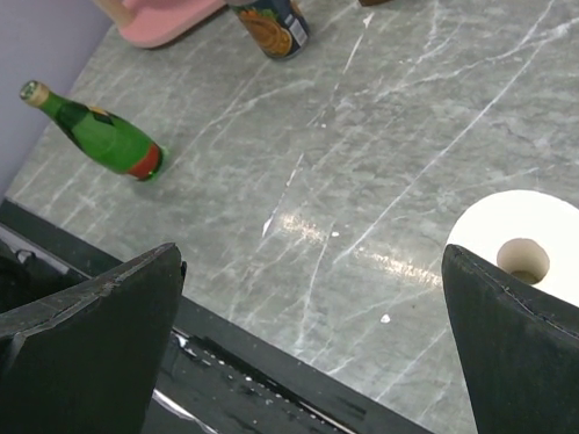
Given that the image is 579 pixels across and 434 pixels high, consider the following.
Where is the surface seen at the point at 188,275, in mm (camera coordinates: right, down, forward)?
(-121, 70, 566)

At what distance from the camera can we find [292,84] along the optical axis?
1.973 ft

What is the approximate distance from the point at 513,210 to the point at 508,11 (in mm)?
305

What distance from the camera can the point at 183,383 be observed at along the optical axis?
1.694 ft

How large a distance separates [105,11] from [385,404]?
709 millimetres

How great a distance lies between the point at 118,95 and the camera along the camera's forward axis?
0.756 m

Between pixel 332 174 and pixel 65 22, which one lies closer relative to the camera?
pixel 332 174

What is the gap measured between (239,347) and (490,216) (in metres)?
0.303

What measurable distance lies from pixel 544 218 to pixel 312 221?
0.256 m

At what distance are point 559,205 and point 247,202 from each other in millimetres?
352

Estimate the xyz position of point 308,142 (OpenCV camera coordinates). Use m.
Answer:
(0.023, -0.092, 0.557)

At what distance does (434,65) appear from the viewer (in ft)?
1.695

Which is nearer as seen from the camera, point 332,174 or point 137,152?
point 332,174

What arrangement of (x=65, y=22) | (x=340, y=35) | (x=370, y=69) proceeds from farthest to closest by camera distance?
1. (x=65, y=22)
2. (x=340, y=35)
3. (x=370, y=69)

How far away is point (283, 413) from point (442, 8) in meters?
0.499

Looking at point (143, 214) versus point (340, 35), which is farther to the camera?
point (143, 214)

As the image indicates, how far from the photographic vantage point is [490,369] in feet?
0.341

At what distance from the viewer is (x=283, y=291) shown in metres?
0.502

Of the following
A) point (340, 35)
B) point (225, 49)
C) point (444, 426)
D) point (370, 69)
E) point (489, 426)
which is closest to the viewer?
point (489, 426)

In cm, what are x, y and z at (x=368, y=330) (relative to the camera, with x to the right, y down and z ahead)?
(7.8, 11.1, 44.6)

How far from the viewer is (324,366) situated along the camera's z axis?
0.454 meters

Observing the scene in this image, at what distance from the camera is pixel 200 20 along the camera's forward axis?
713 millimetres

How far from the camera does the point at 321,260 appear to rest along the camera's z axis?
1.621 feet
